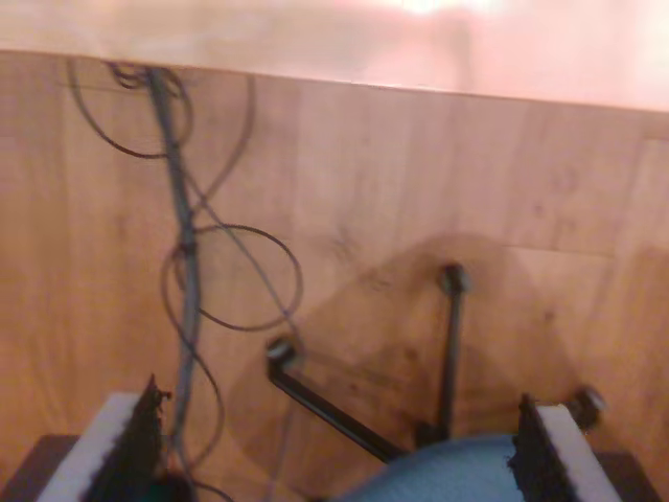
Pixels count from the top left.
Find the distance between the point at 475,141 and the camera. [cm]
Somewhere near 89.9 cm.
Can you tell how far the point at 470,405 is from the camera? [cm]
The depth is 106.8 cm.
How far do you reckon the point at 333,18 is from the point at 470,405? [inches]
Around 34.0 in.
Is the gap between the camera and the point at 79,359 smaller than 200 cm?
yes
